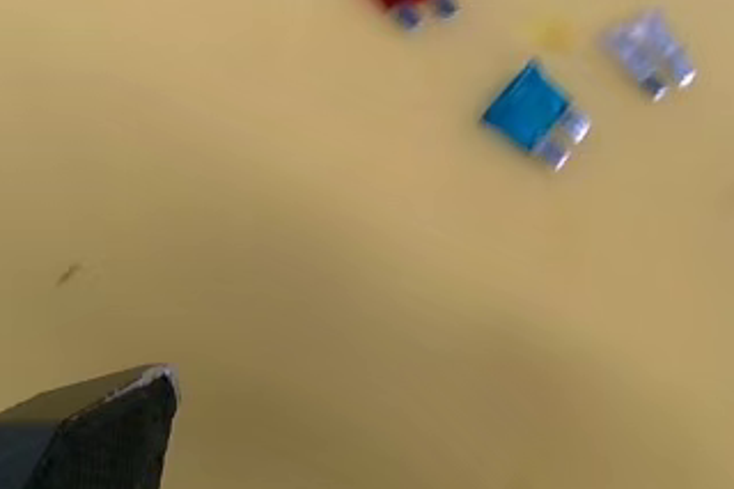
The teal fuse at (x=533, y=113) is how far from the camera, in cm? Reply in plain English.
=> About 18.2 centimetres from the camera.
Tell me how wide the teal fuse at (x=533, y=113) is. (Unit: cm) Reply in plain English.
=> I'd say 1.9 centimetres.
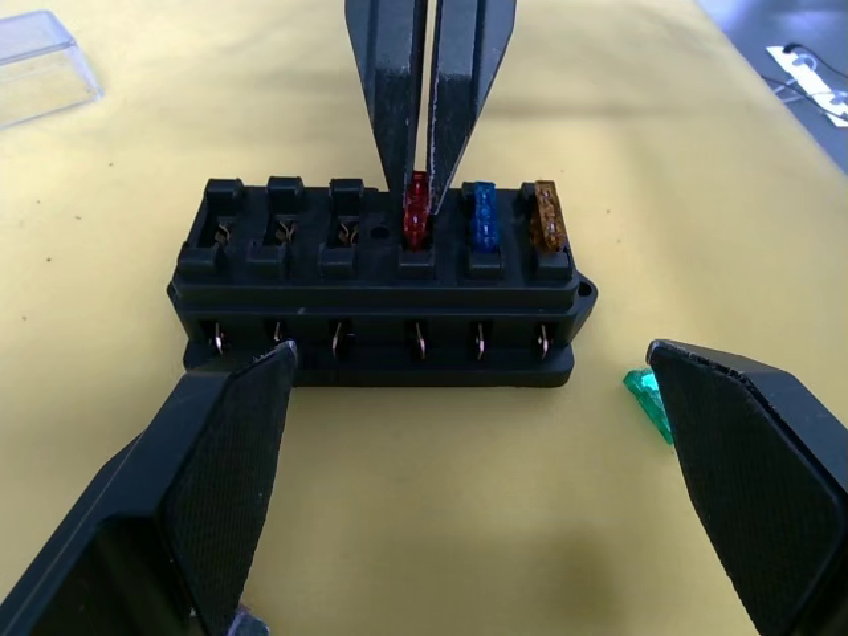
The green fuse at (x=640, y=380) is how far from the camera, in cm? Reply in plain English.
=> About 12.1 centimetres from the camera.
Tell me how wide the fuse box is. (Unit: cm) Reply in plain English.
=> I'd say 4.8 centimetres.
